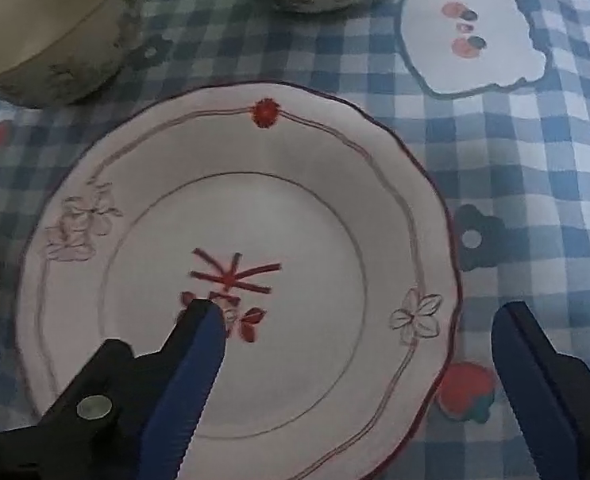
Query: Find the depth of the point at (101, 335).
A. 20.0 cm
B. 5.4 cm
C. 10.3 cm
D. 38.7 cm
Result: A. 20.0 cm
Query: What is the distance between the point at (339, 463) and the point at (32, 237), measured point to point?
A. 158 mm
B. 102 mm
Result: A. 158 mm
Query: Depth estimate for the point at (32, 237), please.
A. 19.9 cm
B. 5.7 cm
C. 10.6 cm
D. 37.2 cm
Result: A. 19.9 cm
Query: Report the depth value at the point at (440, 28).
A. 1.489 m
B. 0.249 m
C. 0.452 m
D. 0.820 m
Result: B. 0.249 m
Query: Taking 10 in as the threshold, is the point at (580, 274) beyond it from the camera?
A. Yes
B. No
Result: B. No
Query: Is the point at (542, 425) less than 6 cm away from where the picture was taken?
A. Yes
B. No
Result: B. No
